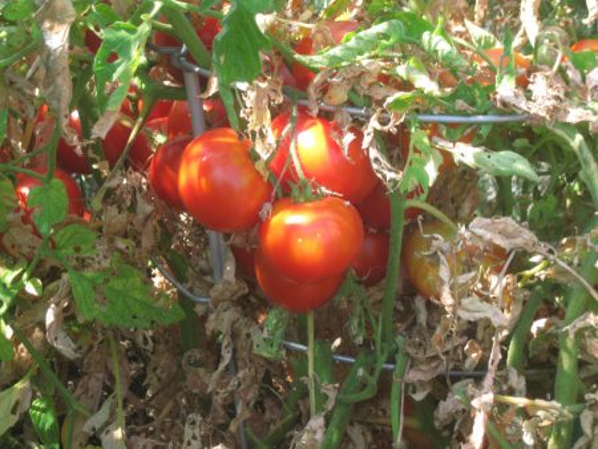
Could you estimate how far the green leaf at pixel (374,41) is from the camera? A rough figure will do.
1022 mm
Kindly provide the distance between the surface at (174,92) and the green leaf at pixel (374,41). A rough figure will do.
225 mm
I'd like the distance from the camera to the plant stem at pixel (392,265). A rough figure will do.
1112 mm
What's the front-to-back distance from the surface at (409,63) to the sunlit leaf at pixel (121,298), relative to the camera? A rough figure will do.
165 mm
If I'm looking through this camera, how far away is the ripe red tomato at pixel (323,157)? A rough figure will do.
1071 mm
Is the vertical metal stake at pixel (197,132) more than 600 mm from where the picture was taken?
Yes
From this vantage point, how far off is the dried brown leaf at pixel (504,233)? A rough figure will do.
1042 mm
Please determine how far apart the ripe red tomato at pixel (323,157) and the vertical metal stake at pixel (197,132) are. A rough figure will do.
139 mm
